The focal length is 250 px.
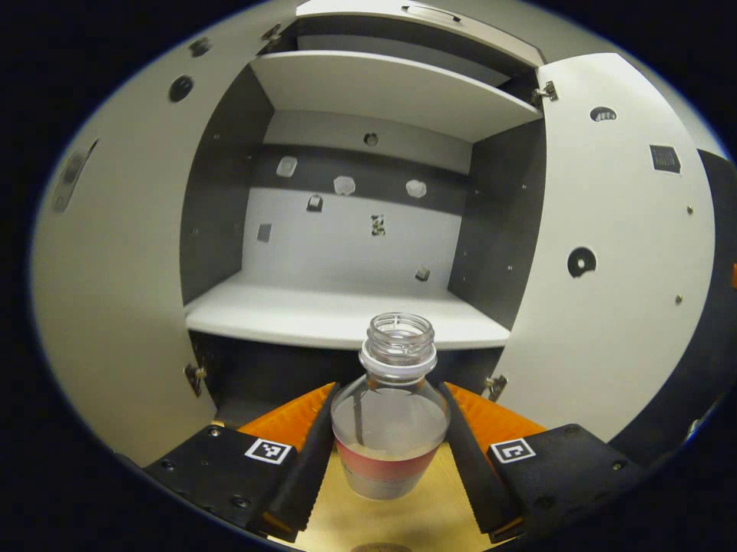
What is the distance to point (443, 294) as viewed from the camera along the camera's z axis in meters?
0.512

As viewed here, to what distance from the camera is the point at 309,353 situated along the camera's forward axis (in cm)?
48.5

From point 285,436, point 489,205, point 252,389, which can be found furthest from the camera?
point 489,205

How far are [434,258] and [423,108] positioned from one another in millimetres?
378

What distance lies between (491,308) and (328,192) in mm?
407

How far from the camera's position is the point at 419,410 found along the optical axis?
93mm

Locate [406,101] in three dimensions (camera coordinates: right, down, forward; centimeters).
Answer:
(6.1, -37.8, 35.2)

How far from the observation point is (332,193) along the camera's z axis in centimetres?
48.3

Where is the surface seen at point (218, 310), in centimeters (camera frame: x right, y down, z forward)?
(-20.7, 5.1, 29.0)

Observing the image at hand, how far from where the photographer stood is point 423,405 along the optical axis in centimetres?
9.5

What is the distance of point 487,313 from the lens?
1.274 feet

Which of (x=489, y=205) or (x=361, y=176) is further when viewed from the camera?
(x=361, y=176)

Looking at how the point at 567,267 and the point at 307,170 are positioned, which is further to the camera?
the point at 307,170

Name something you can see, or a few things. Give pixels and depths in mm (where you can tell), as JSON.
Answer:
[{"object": "wooden tabletop", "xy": [392, 521]}, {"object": "clear uncapped plastic bottle", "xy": [390, 414]}, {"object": "open white cabinet", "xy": [346, 314], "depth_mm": 346}]

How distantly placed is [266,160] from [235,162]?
0.412 ft

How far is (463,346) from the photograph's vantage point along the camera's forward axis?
28.3cm

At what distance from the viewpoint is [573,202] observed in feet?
0.685
